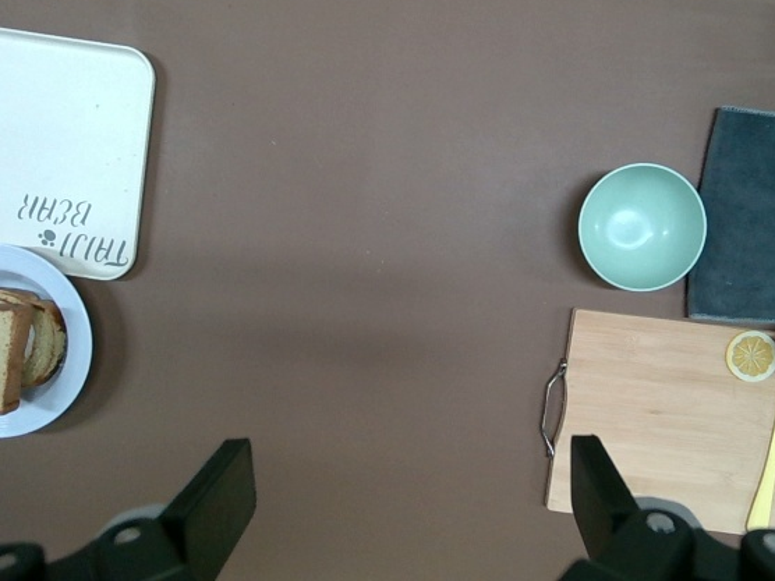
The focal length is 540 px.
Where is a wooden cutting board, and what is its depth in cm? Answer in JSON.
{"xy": [683, 428], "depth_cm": 60.6}
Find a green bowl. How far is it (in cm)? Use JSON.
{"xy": [643, 218], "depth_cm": 59.4}
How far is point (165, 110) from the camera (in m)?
0.608
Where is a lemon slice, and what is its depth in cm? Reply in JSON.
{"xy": [750, 357], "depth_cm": 59.9}
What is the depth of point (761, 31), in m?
0.594
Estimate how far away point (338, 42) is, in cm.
60.0
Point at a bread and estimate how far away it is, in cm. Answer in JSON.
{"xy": [17, 316], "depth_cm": 55.9}
